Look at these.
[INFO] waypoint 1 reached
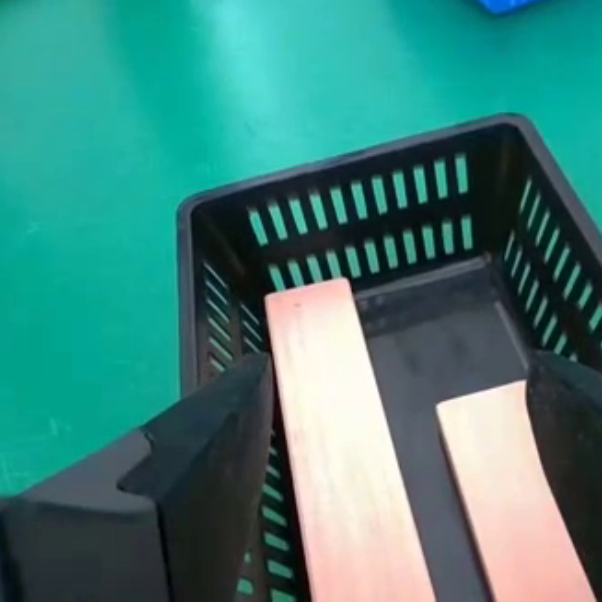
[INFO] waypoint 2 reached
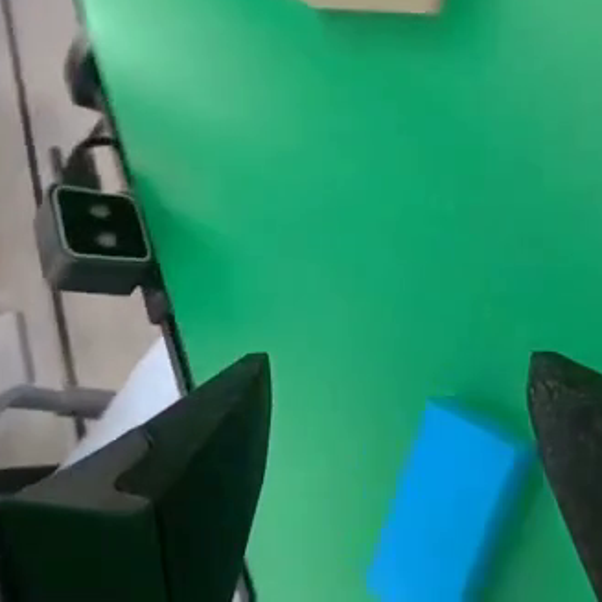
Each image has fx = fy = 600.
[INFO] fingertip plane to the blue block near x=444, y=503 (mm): 35
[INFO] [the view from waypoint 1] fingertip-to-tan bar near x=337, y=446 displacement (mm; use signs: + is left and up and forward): 11, -46, 40
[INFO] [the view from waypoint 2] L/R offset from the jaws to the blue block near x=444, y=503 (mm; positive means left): -18
